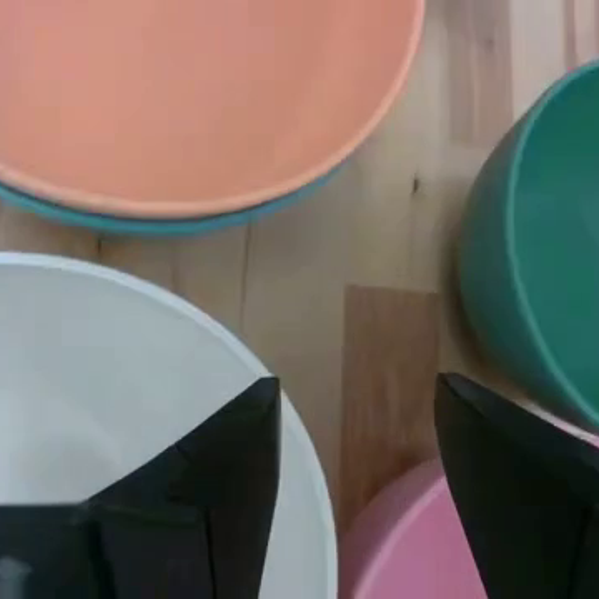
Prompt: is the cyan-blue bowl at pixel (x=138, y=225) sitting to the left of the fingers? Answer yes or no.
Response: Yes

Prompt: In this image, which way should the gripper move vertically to get closer to the cyan-blue bowl at pixel (x=138, y=225)? Answer up or down.
Response: Up

